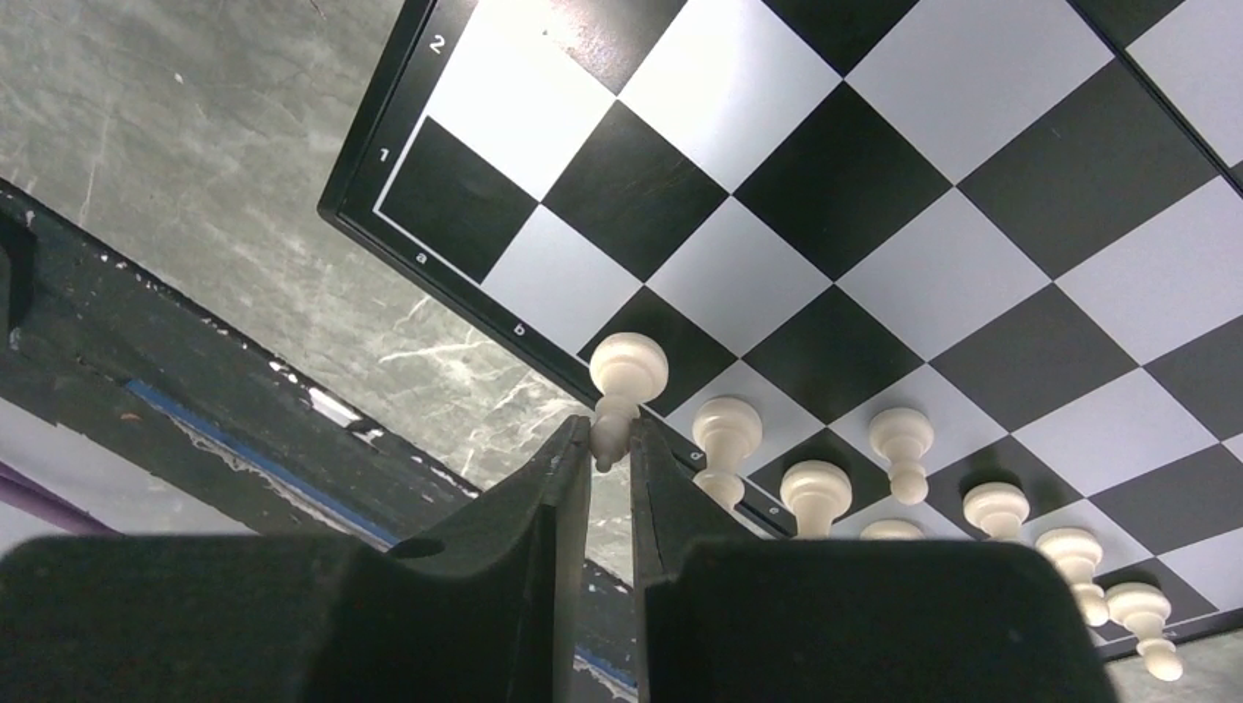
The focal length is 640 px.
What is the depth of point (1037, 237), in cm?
13.0
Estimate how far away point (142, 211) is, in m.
0.203
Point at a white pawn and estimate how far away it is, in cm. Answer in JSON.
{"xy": [628, 358], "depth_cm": 15.5}
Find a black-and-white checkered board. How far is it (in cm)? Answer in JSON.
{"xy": [883, 196], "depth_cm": 13.2}
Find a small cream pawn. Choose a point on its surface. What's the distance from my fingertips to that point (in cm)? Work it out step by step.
Where the fingertips would meet: at (608, 428), depth ≈ 14.9 cm
Small cream pawn: at (817, 497), depth ≈ 17.5 cm
Forward = object depth - fingertip depth = 17.5 - 14.9 = 2.6 cm
Right of the fingertips ≈ 5.6 cm
Down from the fingertips ≈ 2.2 cm
Straight-line distance = sqrt(forward^2 + right^2 + down^2) = sqrt(2.6^2 + 5.6^2 + 2.2^2) = 6.6 cm
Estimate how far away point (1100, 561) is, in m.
0.180
